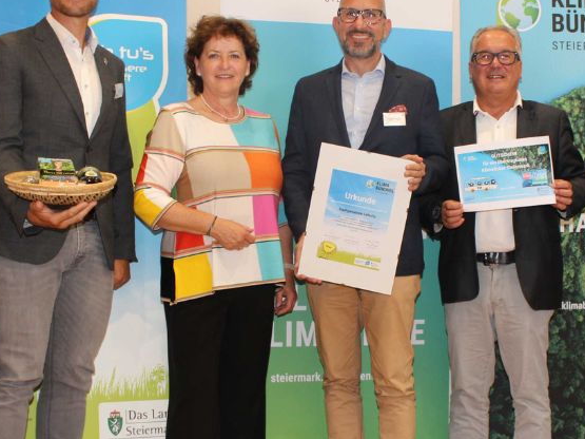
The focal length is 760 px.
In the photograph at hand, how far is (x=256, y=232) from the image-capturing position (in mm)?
2844

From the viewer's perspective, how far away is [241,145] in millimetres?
2864

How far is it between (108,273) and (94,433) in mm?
965

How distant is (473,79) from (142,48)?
4.84ft

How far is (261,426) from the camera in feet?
9.51

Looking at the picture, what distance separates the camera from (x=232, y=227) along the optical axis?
271 cm

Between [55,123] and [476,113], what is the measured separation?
69.8 inches

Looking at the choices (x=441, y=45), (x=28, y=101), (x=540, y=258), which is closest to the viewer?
(x=28, y=101)

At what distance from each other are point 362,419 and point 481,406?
1.67 ft

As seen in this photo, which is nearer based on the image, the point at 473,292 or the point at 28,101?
the point at 28,101

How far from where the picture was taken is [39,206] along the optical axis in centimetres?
233

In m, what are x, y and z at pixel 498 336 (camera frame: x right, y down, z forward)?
(0.88, 0.50, 3.29)

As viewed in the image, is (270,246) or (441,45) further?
(441,45)

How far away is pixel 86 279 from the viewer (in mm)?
2712

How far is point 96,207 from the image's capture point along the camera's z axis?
270 centimetres

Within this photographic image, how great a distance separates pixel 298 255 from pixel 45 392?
1.08 metres

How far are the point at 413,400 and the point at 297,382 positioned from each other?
663mm

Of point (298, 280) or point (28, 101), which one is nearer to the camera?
point (28, 101)

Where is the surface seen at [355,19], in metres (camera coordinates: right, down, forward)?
(0.26, -0.82, 3.13)

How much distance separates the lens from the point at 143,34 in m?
3.41

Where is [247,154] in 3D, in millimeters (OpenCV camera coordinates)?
(-170, -243, 2859)

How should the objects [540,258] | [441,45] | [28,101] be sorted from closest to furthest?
1. [28,101]
2. [540,258]
3. [441,45]

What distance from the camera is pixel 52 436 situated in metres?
2.79
